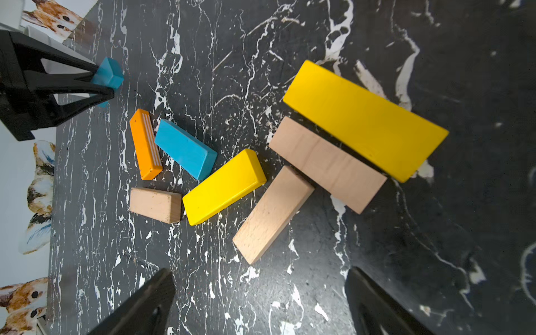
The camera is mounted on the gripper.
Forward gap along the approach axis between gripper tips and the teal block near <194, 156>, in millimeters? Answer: 111 millimeters
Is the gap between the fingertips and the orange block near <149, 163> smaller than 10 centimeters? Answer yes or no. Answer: No
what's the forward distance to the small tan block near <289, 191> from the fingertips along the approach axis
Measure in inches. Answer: 2.0 inches
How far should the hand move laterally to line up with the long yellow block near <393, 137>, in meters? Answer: 0.072 meters right
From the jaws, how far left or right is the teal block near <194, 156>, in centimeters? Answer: 6.8 centimeters left
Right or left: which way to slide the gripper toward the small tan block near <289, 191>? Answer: Right
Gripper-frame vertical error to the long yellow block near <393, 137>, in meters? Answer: 0.057 meters up
